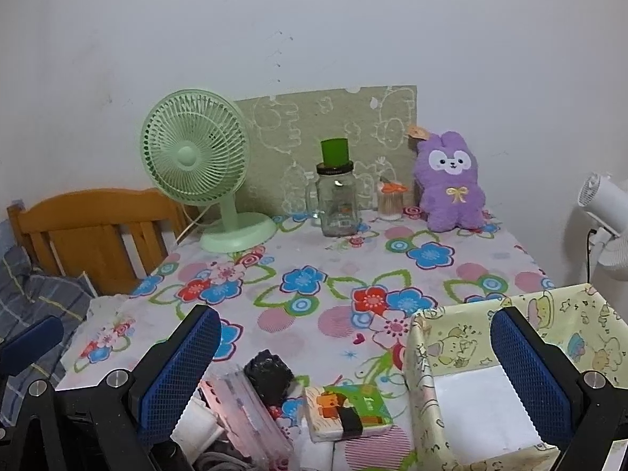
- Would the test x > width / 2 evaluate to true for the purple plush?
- Yes.
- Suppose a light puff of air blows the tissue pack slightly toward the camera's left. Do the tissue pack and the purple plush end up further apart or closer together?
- Further apart.
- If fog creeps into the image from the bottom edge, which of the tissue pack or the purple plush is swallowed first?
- The tissue pack.
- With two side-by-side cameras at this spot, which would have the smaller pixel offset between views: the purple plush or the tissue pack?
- The purple plush.
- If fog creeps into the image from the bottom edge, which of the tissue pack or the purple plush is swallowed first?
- The tissue pack.
